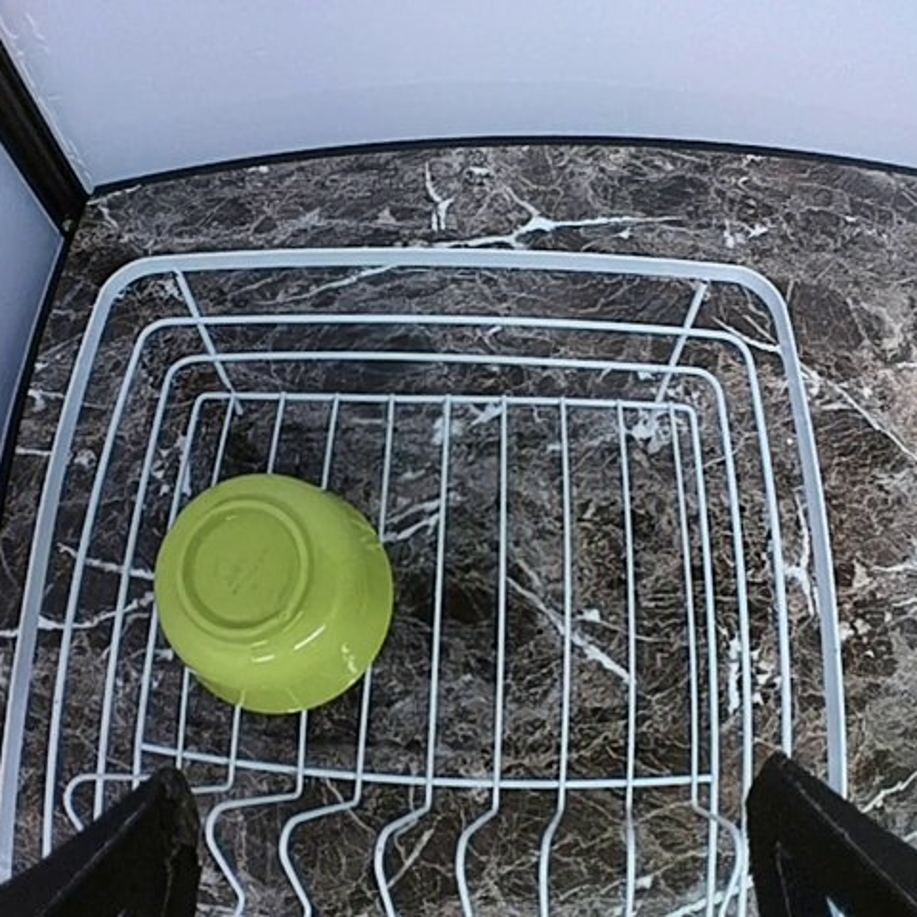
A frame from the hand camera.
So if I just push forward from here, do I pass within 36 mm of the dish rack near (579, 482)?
No.
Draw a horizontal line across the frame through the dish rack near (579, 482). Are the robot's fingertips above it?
No.
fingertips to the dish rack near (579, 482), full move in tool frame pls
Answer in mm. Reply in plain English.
The TCP reaches the dish rack near (579, 482) after a tool-frame translation of 60 mm to the right, 64 mm down and 249 mm forward.
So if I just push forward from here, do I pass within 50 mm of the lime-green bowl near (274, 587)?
No.
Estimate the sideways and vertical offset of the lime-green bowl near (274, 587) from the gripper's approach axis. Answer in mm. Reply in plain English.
The alignment correction needed for the lime-green bowl near (274, 587) in the gripper's own frame is 77 mm to the left and 60 mm down.
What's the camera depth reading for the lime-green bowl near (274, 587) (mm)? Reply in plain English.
The range from the camera to the lime-green bowl near (274, 587) is 249 mm.
